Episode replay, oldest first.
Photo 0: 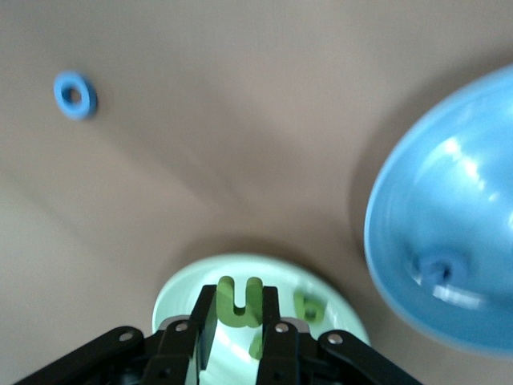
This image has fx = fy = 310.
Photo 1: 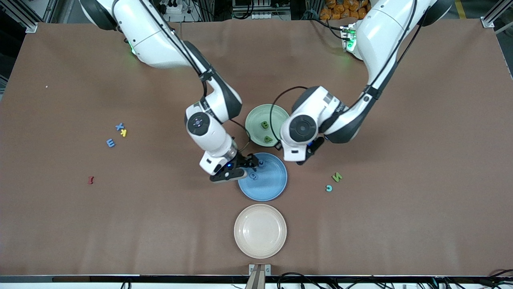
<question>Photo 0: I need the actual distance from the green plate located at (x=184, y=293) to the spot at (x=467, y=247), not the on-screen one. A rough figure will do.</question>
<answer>around 22 cm</answer>
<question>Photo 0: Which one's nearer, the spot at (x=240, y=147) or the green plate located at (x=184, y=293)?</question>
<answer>the spot at (x=240, y=147)</answer>
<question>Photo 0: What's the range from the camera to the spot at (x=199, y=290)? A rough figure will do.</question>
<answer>around 27 cm</answer>
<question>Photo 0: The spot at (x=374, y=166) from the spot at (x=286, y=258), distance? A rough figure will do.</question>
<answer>around 10 cm</answer>
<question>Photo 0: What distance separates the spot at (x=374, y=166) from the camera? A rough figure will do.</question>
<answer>around 22 cm</answer>
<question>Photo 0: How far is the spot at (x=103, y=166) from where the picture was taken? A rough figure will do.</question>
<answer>around 27 cm</answer>
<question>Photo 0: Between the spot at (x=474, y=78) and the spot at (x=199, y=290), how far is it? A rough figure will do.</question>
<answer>around 25 cm</answer>
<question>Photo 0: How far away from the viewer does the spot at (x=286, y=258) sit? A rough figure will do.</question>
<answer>around 26 cm</answer>
